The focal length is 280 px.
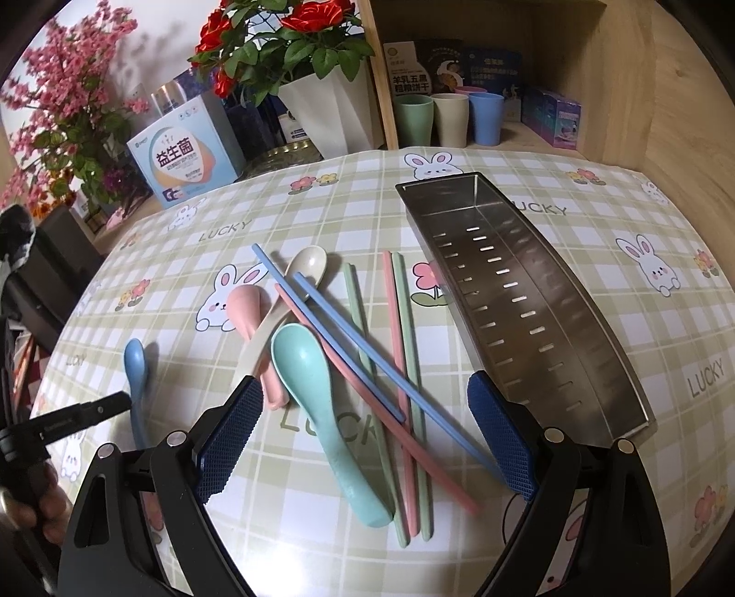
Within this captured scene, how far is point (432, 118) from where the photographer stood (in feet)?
1.33

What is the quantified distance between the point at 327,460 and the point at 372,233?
0.22 meters

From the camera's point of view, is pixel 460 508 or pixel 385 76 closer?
pixel 460 508

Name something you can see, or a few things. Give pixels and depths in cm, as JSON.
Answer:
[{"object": "mint-green plastic spoon", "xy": [317, 409], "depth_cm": 16.7}, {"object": "pink plastic spoon", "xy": [251, 317], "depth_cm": 22.9}, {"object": "long stainless-steel slotted tray", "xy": [515, 294], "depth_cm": 20.7}, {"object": "blue-and-white printed box", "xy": [184, 156], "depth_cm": 50.3}, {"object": "cream plastic spoon", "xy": [303, 267], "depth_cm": 25.7}]

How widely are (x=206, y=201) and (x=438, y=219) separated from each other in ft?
1.46

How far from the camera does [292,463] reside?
160 mm

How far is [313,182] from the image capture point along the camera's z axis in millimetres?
402

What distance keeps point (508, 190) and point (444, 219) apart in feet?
0.37

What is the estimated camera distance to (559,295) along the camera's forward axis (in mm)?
176

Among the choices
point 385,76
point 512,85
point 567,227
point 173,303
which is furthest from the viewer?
point 512,85

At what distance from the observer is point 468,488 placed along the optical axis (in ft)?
0.43

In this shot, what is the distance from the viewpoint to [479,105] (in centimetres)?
38.8

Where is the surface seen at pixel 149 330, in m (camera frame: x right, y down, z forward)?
(-0.256, 0.030, 0.270)

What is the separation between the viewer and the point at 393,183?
13.84 inches

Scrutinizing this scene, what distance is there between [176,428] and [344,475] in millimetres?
156

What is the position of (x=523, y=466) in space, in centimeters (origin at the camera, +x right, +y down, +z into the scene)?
(4.5, 4.5, 6.1)

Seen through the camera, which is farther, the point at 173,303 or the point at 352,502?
the point at 173,303

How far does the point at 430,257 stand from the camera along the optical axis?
0.23 meters
